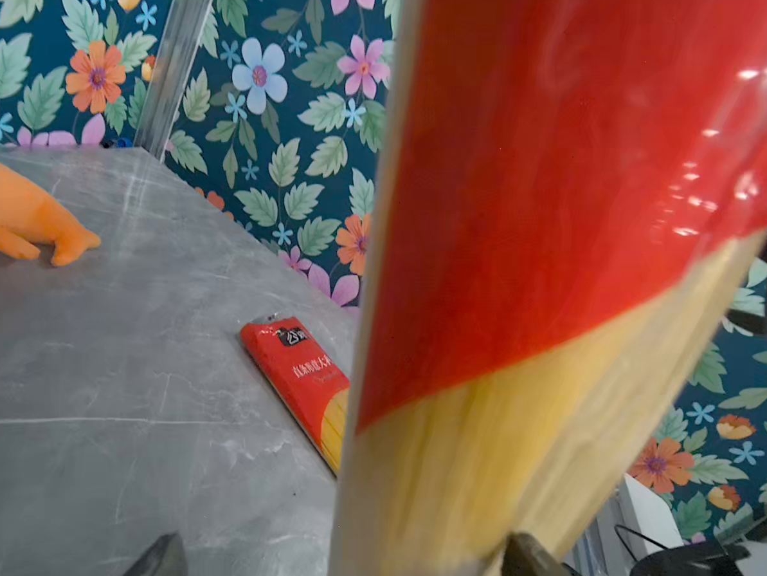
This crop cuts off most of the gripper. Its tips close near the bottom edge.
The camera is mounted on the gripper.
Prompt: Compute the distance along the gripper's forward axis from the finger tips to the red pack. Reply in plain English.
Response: In the pointing direction, the distance still to close between the jaws and the red pack is 29.2 cm.

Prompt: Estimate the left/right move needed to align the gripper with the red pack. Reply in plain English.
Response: The lateral shift required before the jaws line up with the red pack is 4.5 cm to the left.

